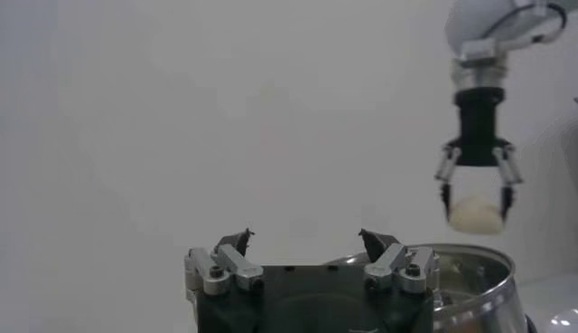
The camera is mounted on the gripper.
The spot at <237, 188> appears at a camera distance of sixty-seven centimetres.
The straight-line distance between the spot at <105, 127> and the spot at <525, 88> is one hundred sixteen centimetres.
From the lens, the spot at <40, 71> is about fifty-nine centimetres away.
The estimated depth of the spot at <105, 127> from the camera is sixty-one centimetres.
